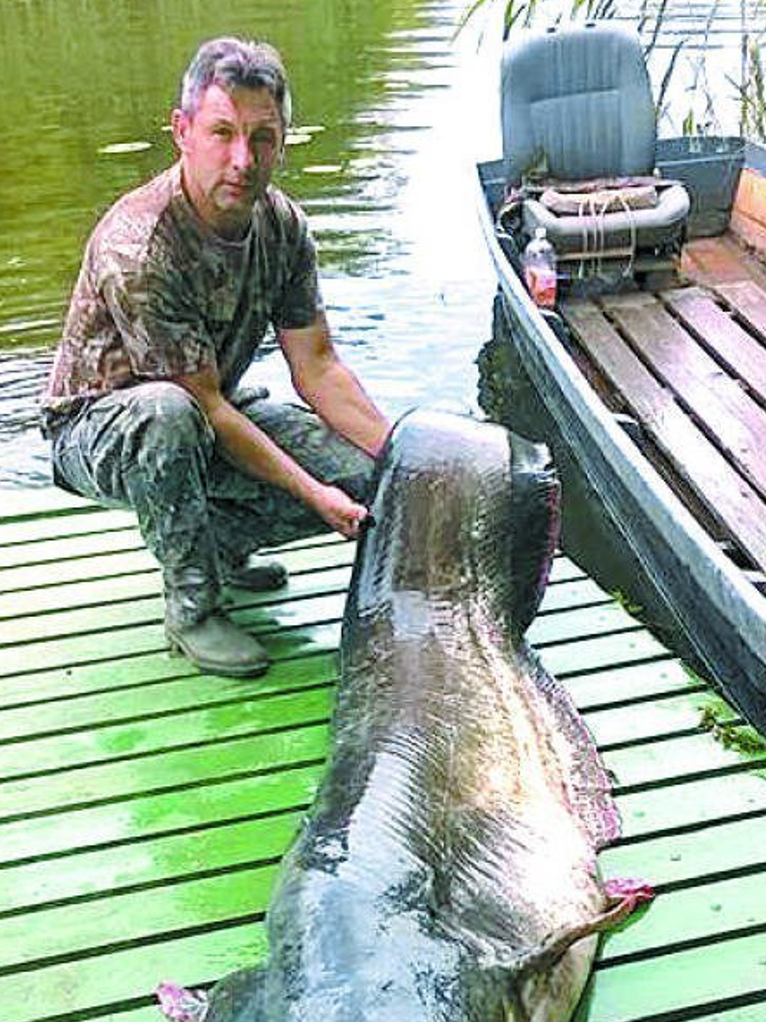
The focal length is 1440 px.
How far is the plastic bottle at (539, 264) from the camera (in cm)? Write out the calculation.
Opposite edges: (537, 227), (544, 311)
Physical size ≈ 36.1 cm
Size in pixels = sqrt((544 - 537)^2 + (311 - 227)^2) = 84 px
Distance from the camera = focal length * physical size / size in pixels = 1440 * 36.1 / 84 = 618.9 cm
